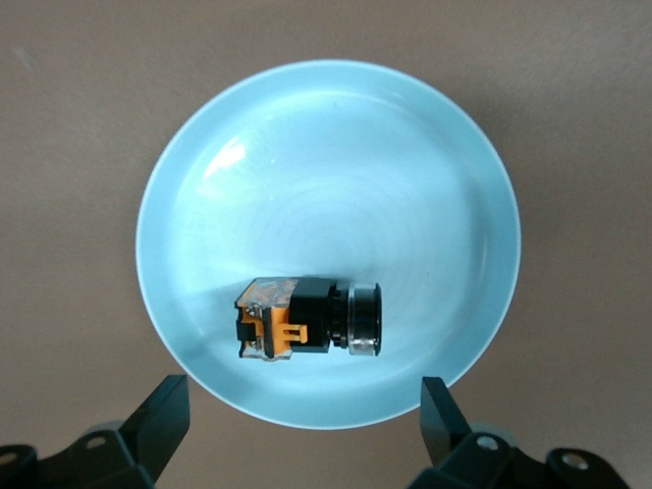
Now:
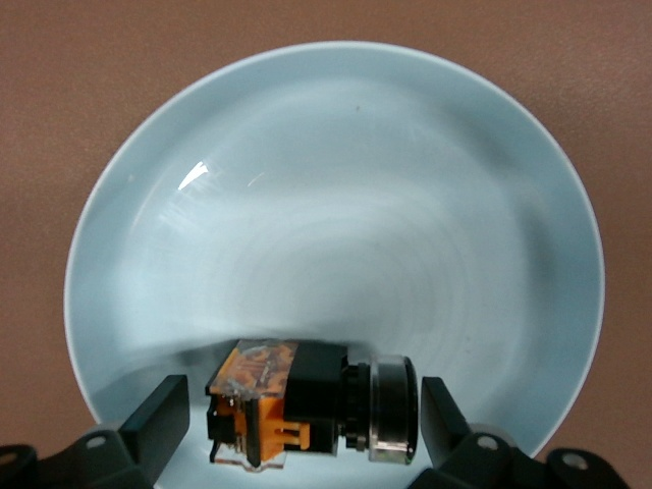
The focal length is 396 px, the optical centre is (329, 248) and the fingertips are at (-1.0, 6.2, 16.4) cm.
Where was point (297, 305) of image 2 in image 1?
[298, 251]
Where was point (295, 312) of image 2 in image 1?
[297, 257]
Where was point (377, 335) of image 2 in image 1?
[358, 274]
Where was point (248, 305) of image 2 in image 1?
[262, 252]
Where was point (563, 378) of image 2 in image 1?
[497, 302]
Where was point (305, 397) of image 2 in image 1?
[303, 308]
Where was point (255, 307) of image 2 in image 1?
[267, 254]
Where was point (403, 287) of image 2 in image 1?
[376, 237]
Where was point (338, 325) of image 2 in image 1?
[329, 266]
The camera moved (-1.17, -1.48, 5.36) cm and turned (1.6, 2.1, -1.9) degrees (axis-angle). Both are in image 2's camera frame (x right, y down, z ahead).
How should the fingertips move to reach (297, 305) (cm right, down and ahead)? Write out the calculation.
Same point in image 1: (298, 251)
Lens distortion: small
With the camera's turn undone = (298, 251) rotated by (-1.6, -2.1, 1.9) degrees = (283, 261)
Shift in y = 261 - 305 = -44 px
Pixels from centre = 261 - 248 = 13 px
Depth = (focal length * move down - pixels from centre * move ahead) / shift = (396 * (-1.48) - 13 * 5.36) / (-44) = (-586.08 - 69.68) / (-44) = -655.76 / (-44) = 14.9 cm
Right of the camera = (x - centre x) * depth / focal length = (297 - 329) * 14.9 / 396 = -1.2 cm
Down from the camera = (y - centre y) * depth / focal length = (305 - 248) * 14.9 / 396 = 2.1 cm
From the fingertips = (right, down, depth) - fingertips = (-1.2, 2.1, 14.9) - (-1.0, 6.2, 16.4) = (-0.2, -4.1, -1.5) cm
Would the fingertips close on that exact spot? no
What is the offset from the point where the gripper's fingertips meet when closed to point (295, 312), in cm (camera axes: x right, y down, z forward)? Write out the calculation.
Same point in image 1: (297, 257)
Lens distortion: small
With the camera's turn undone = (297, 257) rotated by (-1.6, -2.1, 1.9) degrees = (282, 267)
Shift in y = 267 - 312 = -45 px
Pixels from centre = 267 - 248 = 19 px
Depth = (focal length * move down - pixels from centre * move ahead) / shift = (396 * (-1.48) - 19 * 5.36) / (-45) = (-586.08 - 101.84) / (-45) = -687.92 / (-45) = 15.3 cm
Right of the camera = (x - centre x) * depth / focal length = (295 - 329) * 15.3 / 396 = -1.3 cm
Down from the camera = (y - centre y) * depth / focal length = (312 - 248) * 15.3 / 396 = 2.5 cm
From the fingertips = (right, down, depth) - fingertips = (-1.3, 2.5, 15.3) - (-1.0, 6.2, 16.4) = (-0.3, -3.7, -1.1) cm
Would the fingertips close on that exact spot? no
